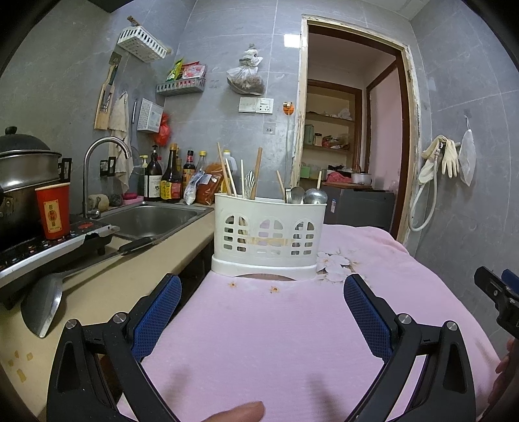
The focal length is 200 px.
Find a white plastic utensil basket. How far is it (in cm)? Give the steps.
Location: (263, 235)
Edge pixels: (215, 233), (318, 244)
Span in pixels = √((318 - 215)² + (244 - 233)²) = 104 px
True span ≈ 17.0 cm
Distance = focal length × true span / span in pixels = 200 × 17.0 / 104 = 32.7 cm
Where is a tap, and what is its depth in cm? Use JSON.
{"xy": [105, 140], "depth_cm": 42.0}
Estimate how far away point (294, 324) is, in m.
0.21
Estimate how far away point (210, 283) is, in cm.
28.5
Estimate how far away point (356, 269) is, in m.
0.37
